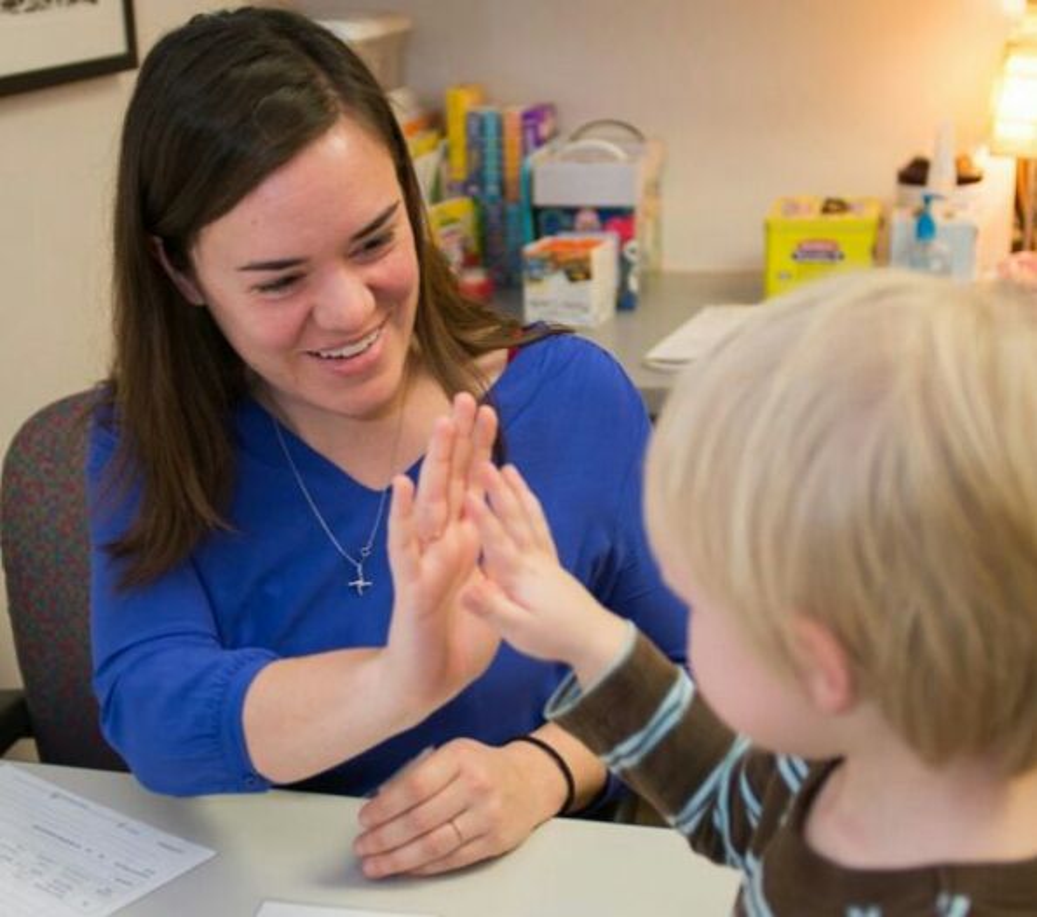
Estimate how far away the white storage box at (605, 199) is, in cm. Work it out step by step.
Opposite edges: (618, 119), (618, 310)
Actual span ≈ 34.0 cm
Span in the image = 310 - 119 = 191 px
Focal length ≈ 1430 px
Distance from the camera = focal length · actual span / span in the image = 1430 · 34.0 / 191 = 254.6 cm
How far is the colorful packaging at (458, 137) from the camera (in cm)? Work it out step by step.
Opposite edges: (460, 84), (460, 189)
Actual span ≈ 19.9 cm
Span in the image = 189 - 84 = 105 px
Distance from the camera = focal length · actual span / span in the image = 1430 · 19.9 / 105 = 271.0 cm
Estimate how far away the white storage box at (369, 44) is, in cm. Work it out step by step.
Opposite edges: (326, 17), (397, 89)
Actual span ≈ 18.8 cm
Span in the image = √((397 - 326)² + (89 - 17)²) = 101 px
Distance from the camera = focal length · actual span / span in the image = 1430 · 18.8 / 101 = 266.2 cm
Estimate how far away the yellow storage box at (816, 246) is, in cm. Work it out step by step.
Opposite edges: (763, 246), (878, 246)
Actual span ≈ 19.3 cm
Span in the image = 878 - 763 = 115 px
Distance from the camera = focal length · actual span / span in the image = 1430 · 19.3 / 115 = 240.0 cm
